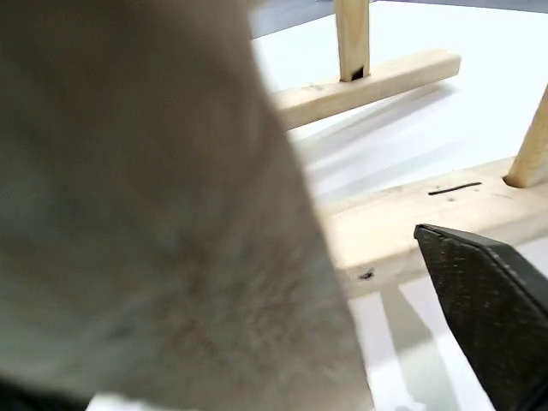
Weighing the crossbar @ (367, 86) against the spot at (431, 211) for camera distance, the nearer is the spot at (431, 211).
